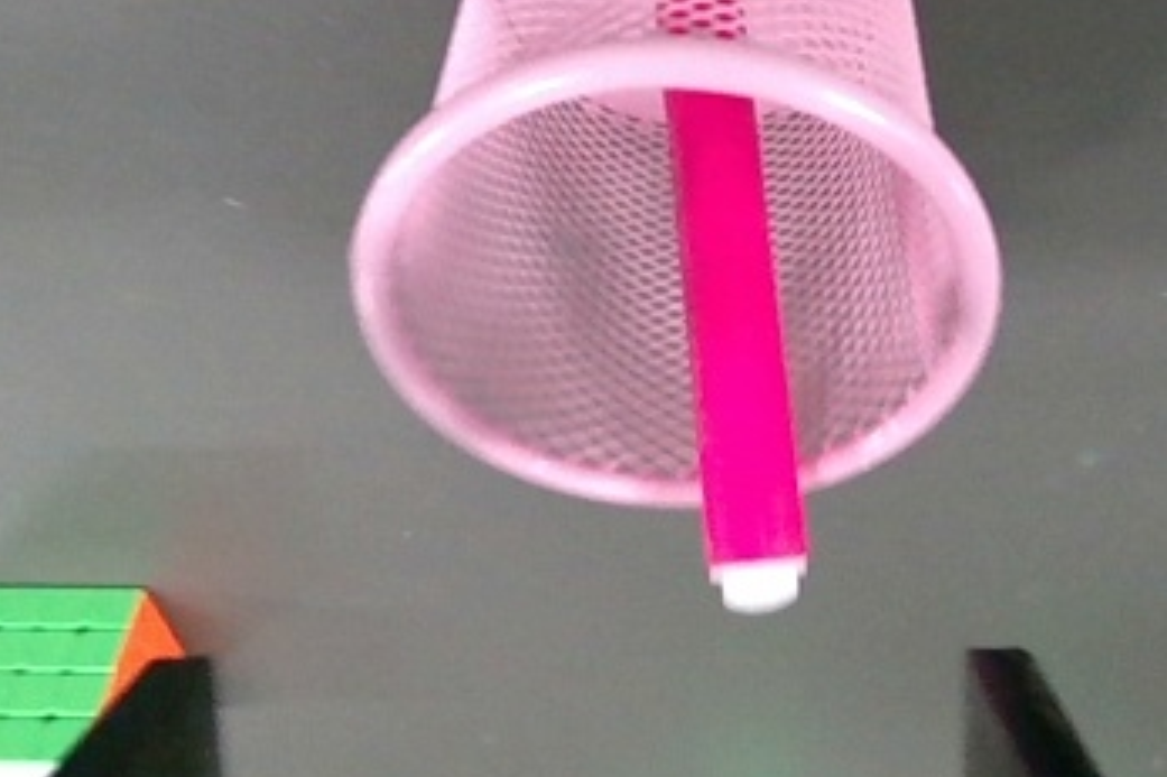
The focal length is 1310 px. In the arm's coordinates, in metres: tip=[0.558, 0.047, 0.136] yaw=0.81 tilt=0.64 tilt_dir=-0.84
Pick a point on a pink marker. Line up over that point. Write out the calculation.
Pink marker: pixel (738, 371)
Spot straight below the gripper: (661, 94)
Offset right in the picture ≈ 0.017 m
Offset up in the picture ≈ 0.012 m (as if seen from straight overhead; perspective puts the point's pixel below the landing spot)
Picture right, in the arm's axes = (cos(yaw), sin(yaw)) = (cos(0.81), sin(0.81)) = (0.689, 0.724)
Picture up, in the arm's axes = (-sin(yaw), cos(yaw)) = (-0.724, 0.689)
Move = offset right * picture right + offset up * picture up = 0.017 * (0.689, 0.724) + 0.012 * (-0.724, 0.689) = (0.003, 0.021) m
New position = tip + move = (0.558, 0.047) + (0.003, 0.021) = (0.561, 0.068) m
Distance to move = sqrt(0.003^2 + 0.021^2) = 0.021 m
Lined up to begin with (within 0.02 m)? 0.021 >= 0.02, so no
